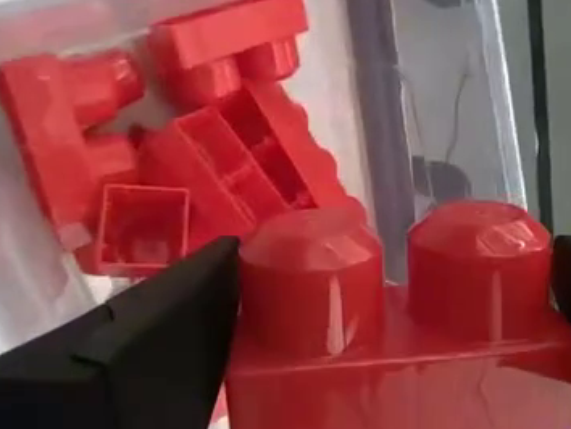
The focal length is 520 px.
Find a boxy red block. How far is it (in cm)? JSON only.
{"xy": [366, 381], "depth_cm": 8.6}
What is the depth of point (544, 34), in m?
1.755
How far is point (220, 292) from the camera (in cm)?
9.1
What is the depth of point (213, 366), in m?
0.089
